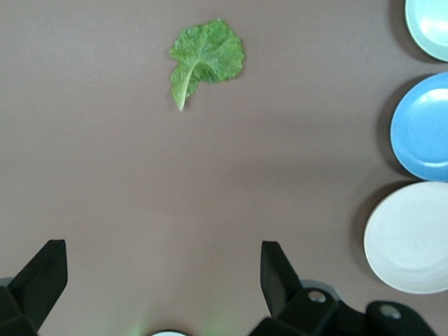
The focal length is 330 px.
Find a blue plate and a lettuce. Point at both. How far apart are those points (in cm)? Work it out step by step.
Blue plate: pixel (423, 118), depth ≈ 59.4 cm
Lettuce: pixel (207, 50), depth ≈ 59.1 cm
Gap in the image plane ≈ 41.0 cm
Depth gap = 59.4 − 59.1 = 0.3 cm
Straight-line distance = √(gap in the image plane² + depth gap²) = √(41.0² + 0.3²) = 41.0 cm
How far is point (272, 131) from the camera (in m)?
0.62
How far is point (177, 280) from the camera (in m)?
0.68
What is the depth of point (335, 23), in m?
0.58
